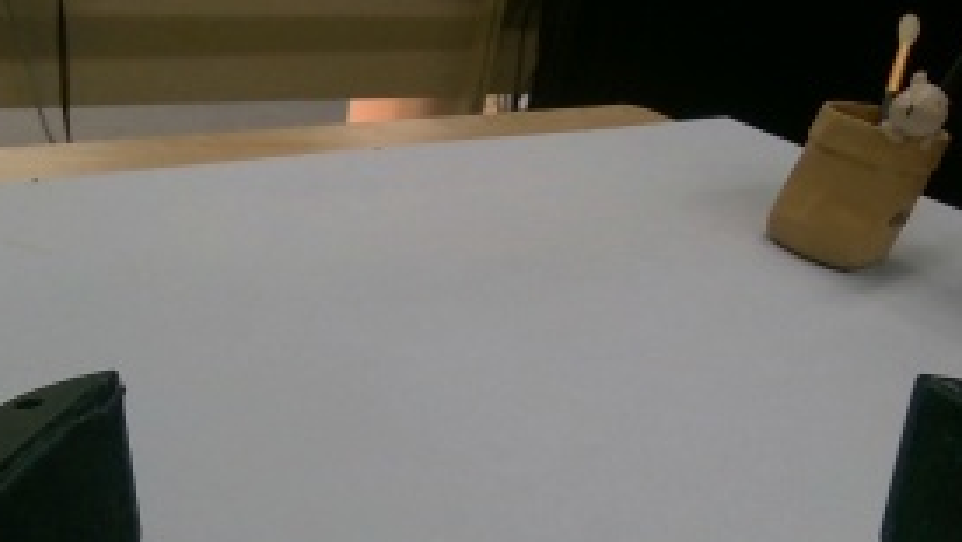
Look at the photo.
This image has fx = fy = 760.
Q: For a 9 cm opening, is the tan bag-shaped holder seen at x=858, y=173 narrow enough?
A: yes
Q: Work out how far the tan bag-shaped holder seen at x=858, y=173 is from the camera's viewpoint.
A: 0.410 m.
